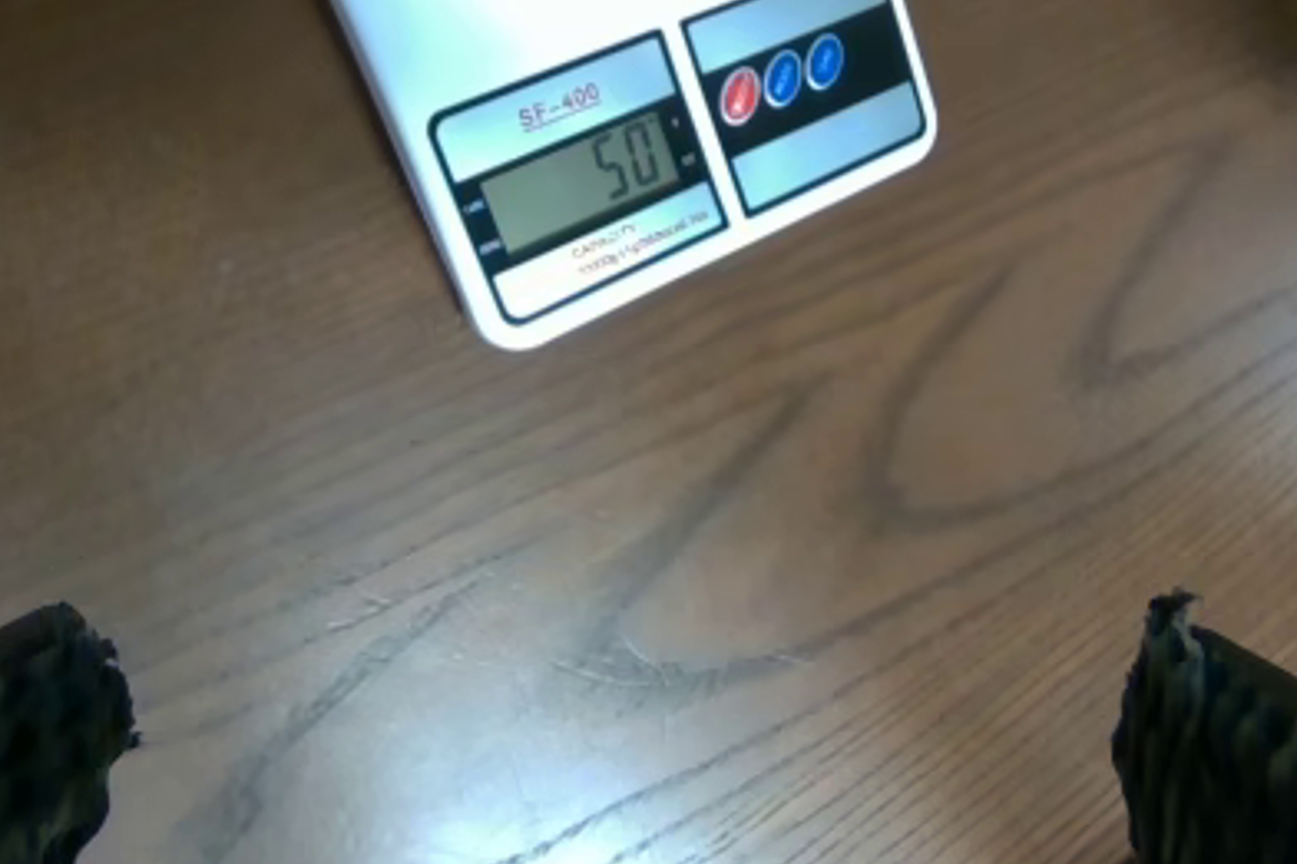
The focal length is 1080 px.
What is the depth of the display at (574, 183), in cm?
28.6
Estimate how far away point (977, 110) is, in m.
0.343
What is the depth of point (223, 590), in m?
0.252
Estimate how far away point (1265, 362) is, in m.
0.387
